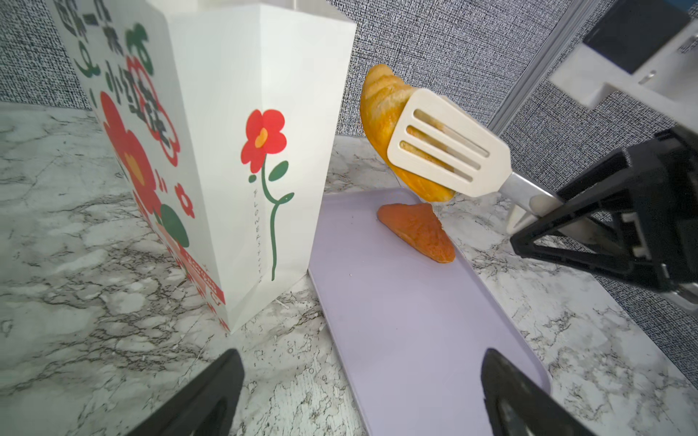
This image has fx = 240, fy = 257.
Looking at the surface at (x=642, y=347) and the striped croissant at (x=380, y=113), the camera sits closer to the striped croissant at (x=380, y=113).
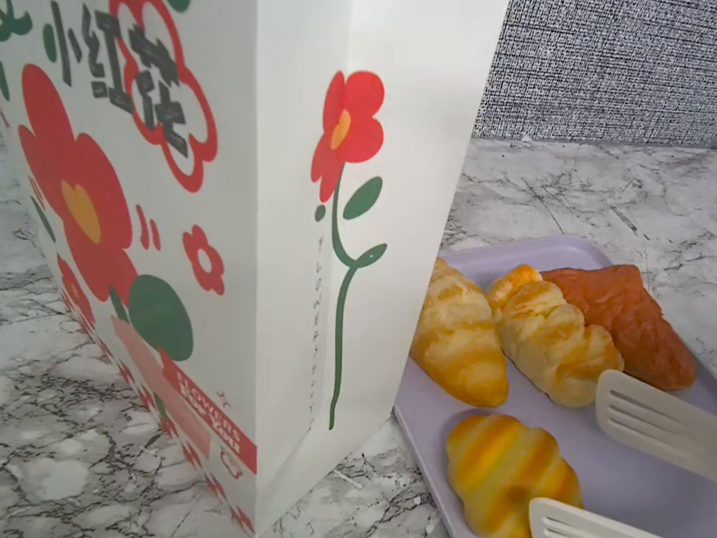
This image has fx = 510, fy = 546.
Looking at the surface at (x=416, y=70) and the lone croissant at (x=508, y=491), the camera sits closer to the surface at (x=416, y=70).
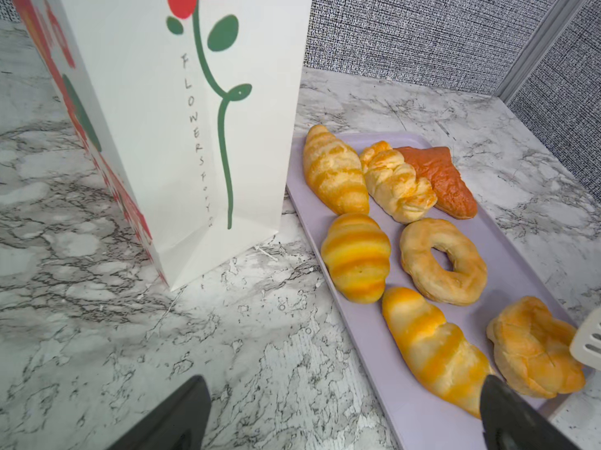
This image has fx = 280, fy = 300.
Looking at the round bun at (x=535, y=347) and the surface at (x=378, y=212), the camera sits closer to the round bun at (x=535, y=347).
